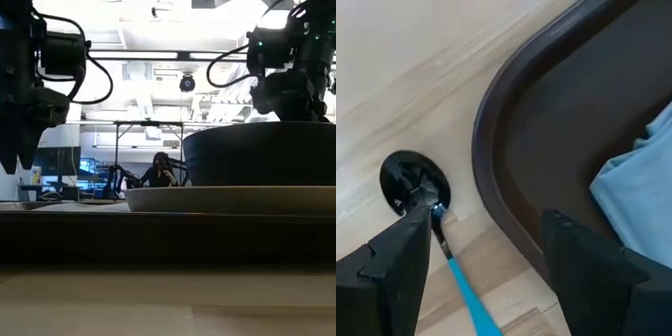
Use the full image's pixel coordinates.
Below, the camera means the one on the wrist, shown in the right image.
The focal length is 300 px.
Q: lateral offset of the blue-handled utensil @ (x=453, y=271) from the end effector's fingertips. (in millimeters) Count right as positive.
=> -17
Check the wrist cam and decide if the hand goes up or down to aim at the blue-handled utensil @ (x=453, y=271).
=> down
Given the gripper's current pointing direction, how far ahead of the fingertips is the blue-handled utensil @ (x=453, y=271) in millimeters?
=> 59
